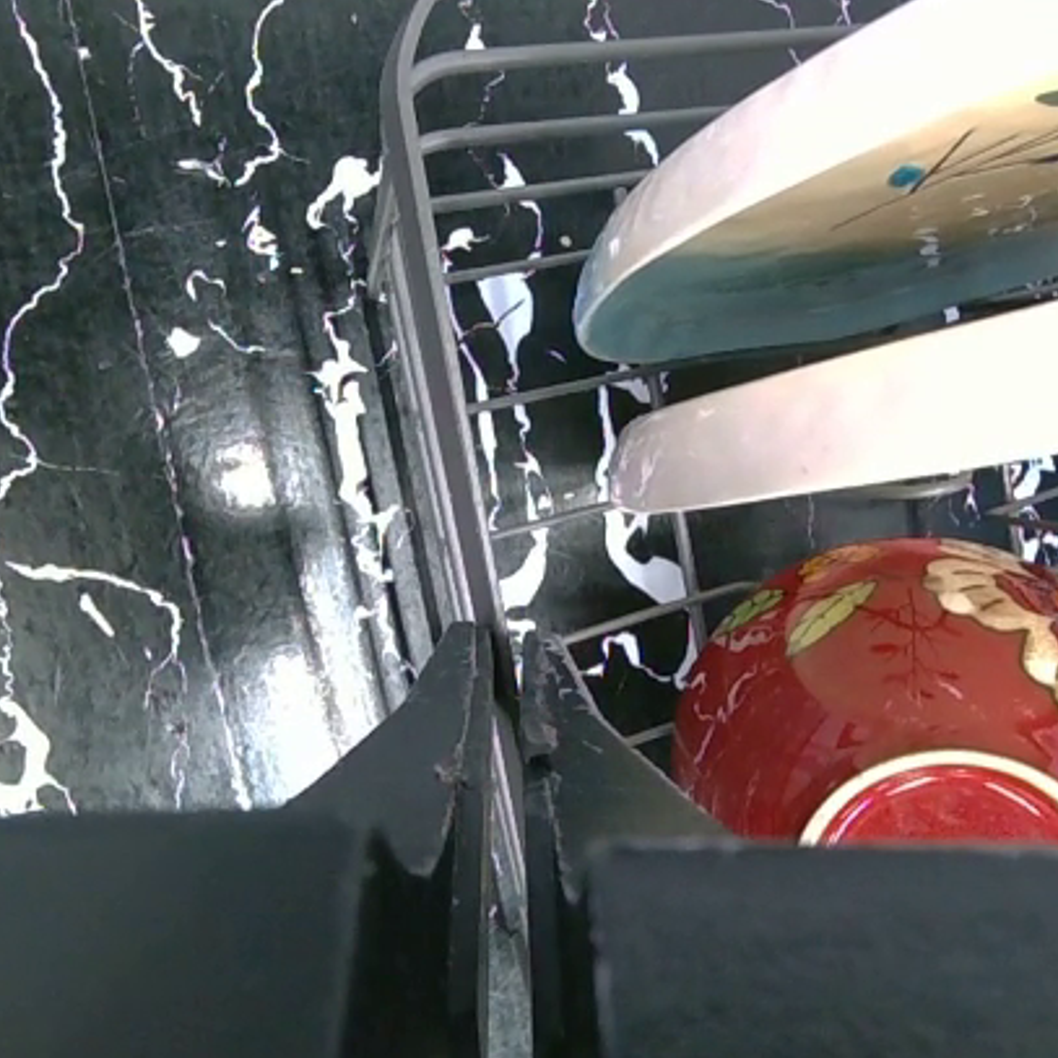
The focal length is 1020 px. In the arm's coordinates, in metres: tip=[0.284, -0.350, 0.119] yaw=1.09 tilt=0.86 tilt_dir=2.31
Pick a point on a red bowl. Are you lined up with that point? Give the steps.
Red bowl: pixel (908, 687)
Spot straight below the gripper: (351, 574)
Error right in the image ≈ 0.087 m
Error up in the image ≈ -0.014 m
Image right, in the arm's axes = (cos(yaw), sin(yaw)) = (cos(1.09), sin(1.09)) = (0.462, 0.887)
Image up, in the arm's axes = (-sin(yaw), cos(yaw)) = (-0.887, 0.462)
Move = error right × image right + error up × image up = 0.087 × (0.462, 0.887) + (-0.014) × (-0.887, 0.462) = (0.053, 0.071) m
New position = tip + move = (0.284, -0.350) + (0.053, 0.071) = (0.337, -0.279) m
Length of the move = √(0.053² + 0.071²) = 0.089 m
Lined up (within 0.02 m)? 0.089 ≥ 0.02, so no
